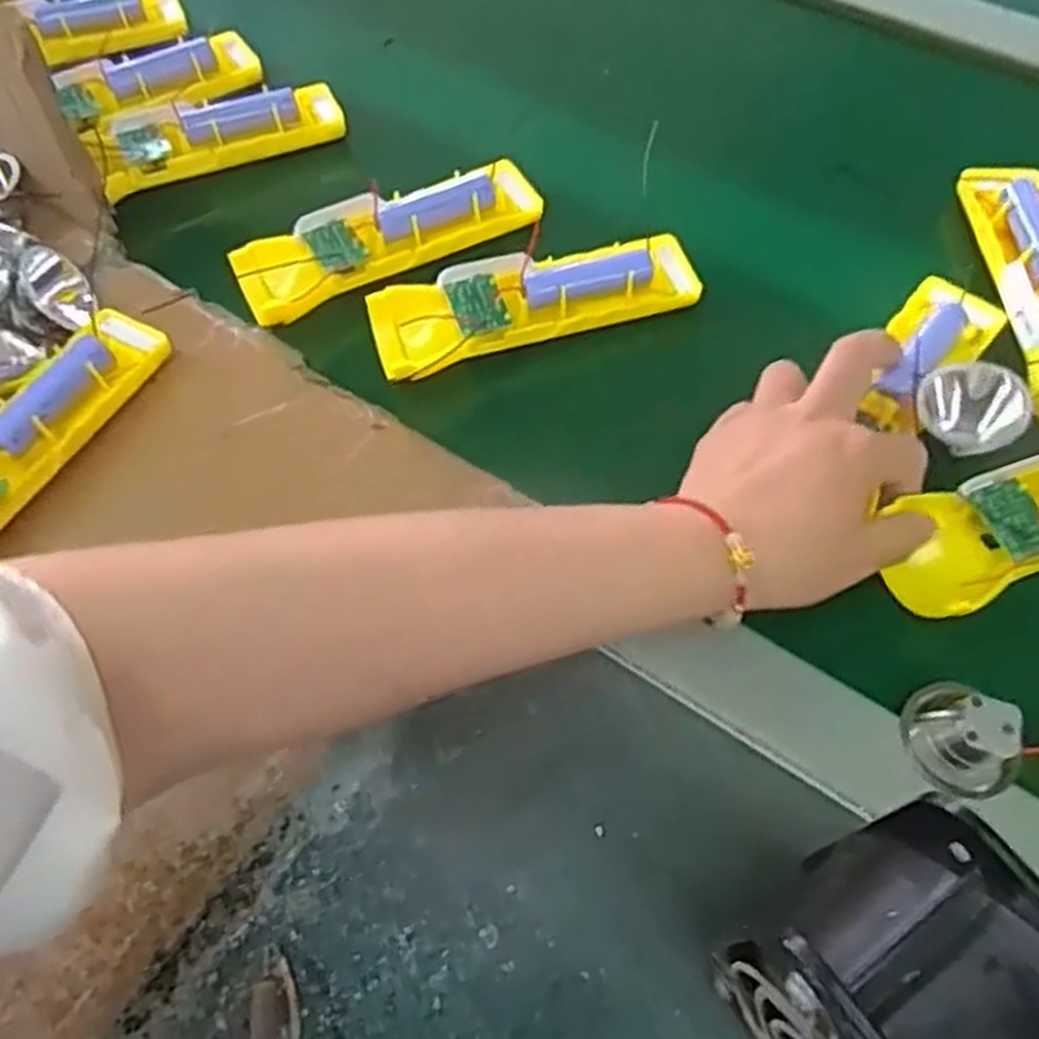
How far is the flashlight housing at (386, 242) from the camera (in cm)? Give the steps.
Opposite edges: (240, 290), (526, 176)
True size: about 16.6 cm
Size in the image = sqrt((526 - 240)^2 + (290 - 176)^2) = 308 px
Focal length: about 890 px
Depth = focal length * true size / size in the image = 890 * 16.6 / 308 = 48.0 cm
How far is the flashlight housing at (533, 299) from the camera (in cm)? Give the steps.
Opposite edges: (373, 340), (687, 254)
True size: about 16.6 cm
Size in the image = sqrt((687 - 373)^2 + (340 - 254)^2) = 326 px
Depth = focal length * true size / size in the image = 890 * 16.6 / 326 = 45.3 cm
